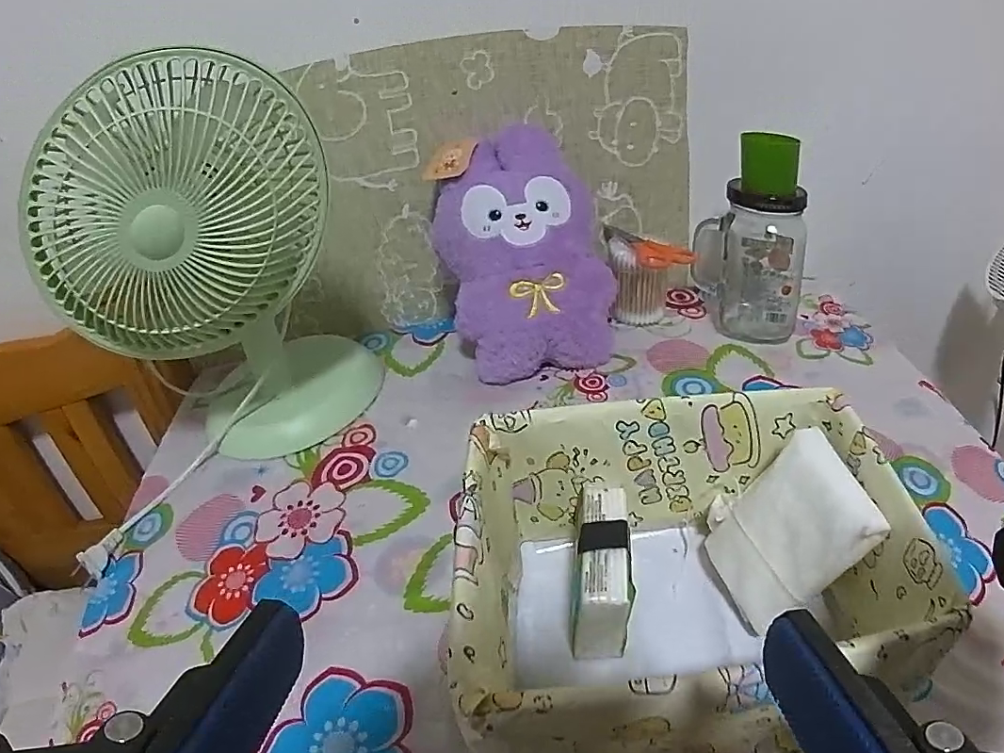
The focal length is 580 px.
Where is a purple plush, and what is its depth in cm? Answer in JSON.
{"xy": [528, 256], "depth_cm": 43.9}
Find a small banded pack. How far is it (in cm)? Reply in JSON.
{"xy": [601, 572], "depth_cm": 24.9}
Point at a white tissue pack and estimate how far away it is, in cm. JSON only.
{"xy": [797, 534], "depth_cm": 24.6}
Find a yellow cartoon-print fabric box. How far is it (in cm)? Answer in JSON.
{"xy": [599, 713], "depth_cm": 16.4}
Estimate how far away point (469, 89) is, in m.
0.45
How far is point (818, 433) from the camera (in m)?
0.26
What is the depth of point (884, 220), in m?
0.57
